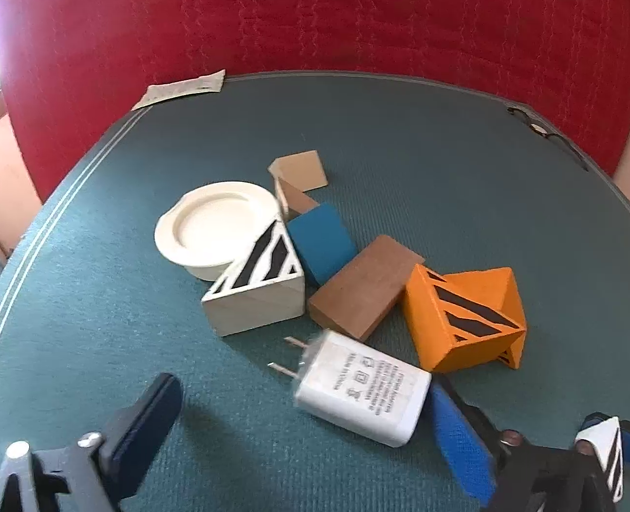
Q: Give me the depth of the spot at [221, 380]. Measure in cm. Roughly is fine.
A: 11 centimetres
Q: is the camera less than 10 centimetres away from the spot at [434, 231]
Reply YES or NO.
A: NO
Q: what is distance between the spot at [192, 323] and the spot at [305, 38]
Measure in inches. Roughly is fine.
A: 20 inches
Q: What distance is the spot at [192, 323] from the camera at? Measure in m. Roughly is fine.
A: 0.13 metres
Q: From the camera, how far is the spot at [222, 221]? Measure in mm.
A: 154 millimetres
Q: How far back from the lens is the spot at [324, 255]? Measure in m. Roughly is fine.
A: 0.15 metres
